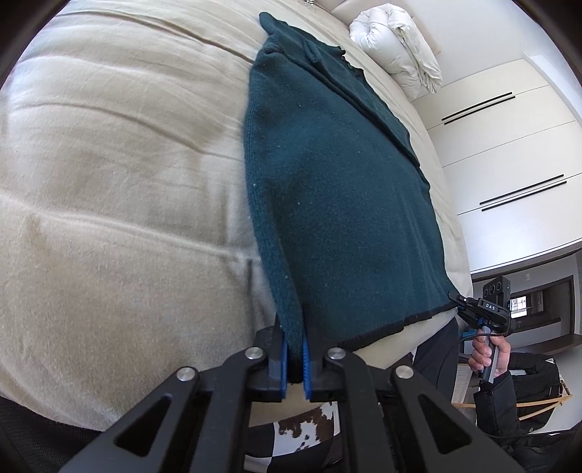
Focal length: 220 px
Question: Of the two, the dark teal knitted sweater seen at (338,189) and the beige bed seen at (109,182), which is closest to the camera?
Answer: beige bed

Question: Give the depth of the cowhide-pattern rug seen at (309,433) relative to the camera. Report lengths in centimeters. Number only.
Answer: 16.3

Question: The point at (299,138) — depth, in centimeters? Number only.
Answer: 17.1

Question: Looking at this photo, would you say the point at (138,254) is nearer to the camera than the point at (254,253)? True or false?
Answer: true

